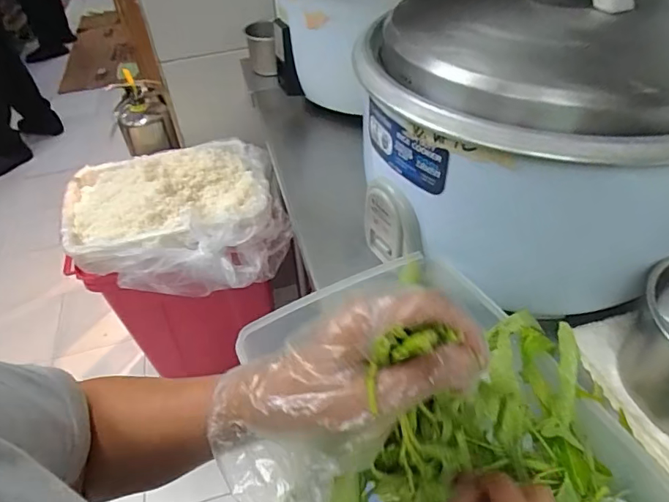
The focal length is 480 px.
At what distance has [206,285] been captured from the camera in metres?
1.06

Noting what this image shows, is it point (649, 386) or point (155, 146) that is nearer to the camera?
point (649, 386)

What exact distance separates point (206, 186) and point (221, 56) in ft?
1.11

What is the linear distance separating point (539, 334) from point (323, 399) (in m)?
0.28

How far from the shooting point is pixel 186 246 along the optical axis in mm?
1036

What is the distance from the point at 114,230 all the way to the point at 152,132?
0.40 meters

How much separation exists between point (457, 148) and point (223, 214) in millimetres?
738

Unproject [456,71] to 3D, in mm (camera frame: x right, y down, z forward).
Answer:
(110, -162, 429)

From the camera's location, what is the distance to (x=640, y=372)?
488 mm

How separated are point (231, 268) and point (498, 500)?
861mm

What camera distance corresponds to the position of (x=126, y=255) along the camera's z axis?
3.306 ft

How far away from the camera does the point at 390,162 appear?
522 mm

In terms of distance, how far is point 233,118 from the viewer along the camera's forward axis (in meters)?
1.27

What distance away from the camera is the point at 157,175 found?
1.13m

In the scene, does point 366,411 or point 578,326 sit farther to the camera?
point 578,326

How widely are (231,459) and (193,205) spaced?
915mm

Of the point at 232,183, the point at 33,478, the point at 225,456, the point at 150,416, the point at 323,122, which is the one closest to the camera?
the point at 33,478

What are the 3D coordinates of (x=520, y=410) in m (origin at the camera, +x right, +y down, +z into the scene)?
(0.150, 0.129, 0.382)

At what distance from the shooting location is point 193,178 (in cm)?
114.7

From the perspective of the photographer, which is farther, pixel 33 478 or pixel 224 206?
pixel 224 206

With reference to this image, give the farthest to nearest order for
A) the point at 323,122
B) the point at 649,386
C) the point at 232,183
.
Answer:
the point at 232,183 > the point at 323,122 > the point at 649,386

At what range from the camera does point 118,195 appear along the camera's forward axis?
3.560 feet

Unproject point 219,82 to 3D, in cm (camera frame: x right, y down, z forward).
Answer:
(-29.5, -43.5, 122.7)
